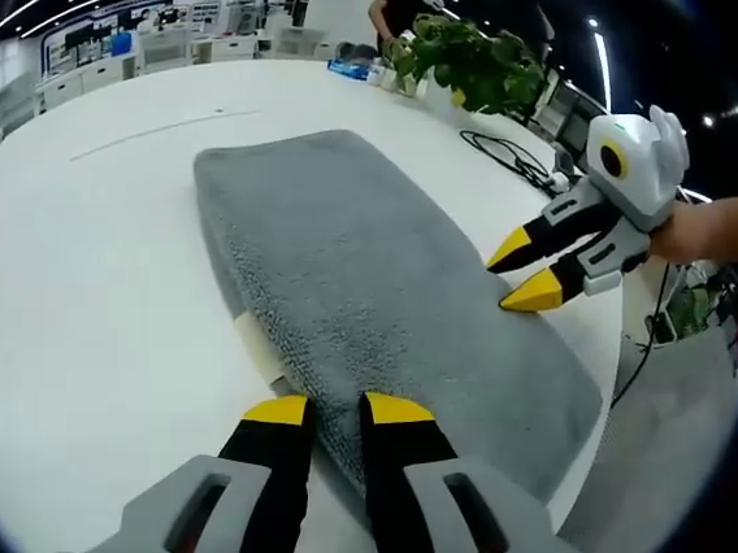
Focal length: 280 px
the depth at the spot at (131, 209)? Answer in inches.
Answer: 6 in
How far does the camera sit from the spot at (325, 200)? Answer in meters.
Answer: 0.20 m
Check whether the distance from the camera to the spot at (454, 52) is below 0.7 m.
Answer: yes
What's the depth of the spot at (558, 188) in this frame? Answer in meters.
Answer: 0.48 m
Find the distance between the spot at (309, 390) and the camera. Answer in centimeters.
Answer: 11 cm
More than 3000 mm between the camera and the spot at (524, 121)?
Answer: no
